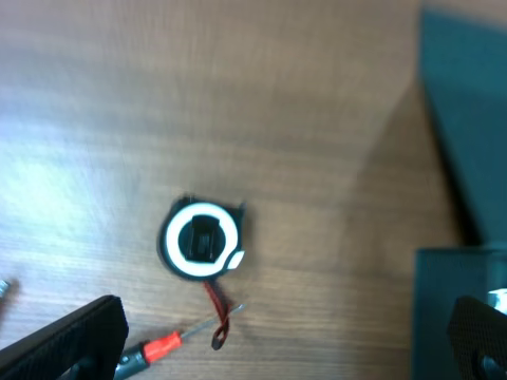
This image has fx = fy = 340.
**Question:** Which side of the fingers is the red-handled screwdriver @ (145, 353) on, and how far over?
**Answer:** 9.4 centimetres left

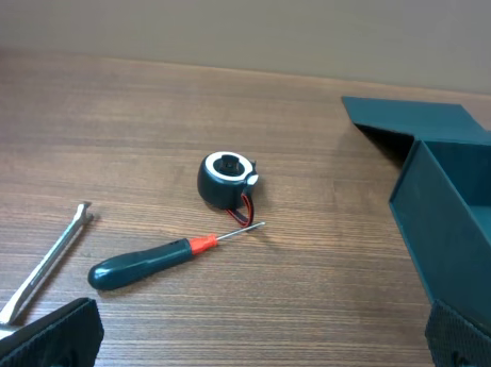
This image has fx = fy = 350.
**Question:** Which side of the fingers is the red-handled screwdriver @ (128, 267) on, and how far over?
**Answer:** 10.3 centimetres left

